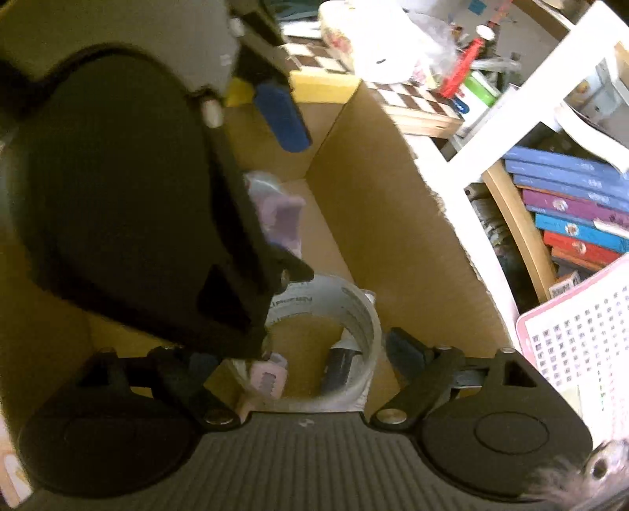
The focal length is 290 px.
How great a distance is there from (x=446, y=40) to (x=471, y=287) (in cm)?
44.3

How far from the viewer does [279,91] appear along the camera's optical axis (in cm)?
11.3

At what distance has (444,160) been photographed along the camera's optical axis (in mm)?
375

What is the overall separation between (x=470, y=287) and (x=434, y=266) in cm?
2.6

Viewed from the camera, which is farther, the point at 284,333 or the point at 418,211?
the point at 284,333

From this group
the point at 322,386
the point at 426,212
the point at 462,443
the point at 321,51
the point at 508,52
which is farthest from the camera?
the point at 508,52

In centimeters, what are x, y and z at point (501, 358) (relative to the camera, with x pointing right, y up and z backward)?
(6.2, -3.1, -7.4)

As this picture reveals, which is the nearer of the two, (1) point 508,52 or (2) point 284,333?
(2) point 284,333

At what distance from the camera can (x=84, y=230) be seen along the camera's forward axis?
0.034m

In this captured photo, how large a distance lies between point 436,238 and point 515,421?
0.121 meters

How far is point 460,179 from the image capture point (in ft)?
1.207

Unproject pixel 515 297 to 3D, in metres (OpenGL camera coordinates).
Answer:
(0.316, -0.055, -0.353)

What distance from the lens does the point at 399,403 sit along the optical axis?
6.1cm

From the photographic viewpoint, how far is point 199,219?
0.187 feet

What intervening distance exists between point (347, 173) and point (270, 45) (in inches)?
4.83

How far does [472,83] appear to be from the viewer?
0.347m

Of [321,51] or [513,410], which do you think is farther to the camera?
[321,51]

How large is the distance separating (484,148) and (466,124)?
103mm

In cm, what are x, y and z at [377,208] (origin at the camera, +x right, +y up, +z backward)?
(4.9, 3.5, -19.0)

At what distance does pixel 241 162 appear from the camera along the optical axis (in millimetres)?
206

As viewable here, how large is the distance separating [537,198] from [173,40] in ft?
1.527

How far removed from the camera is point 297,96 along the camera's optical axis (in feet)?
0.536

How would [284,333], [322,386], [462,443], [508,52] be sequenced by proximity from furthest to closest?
[508,52] > [284,333] > [322,386] > [462,443]
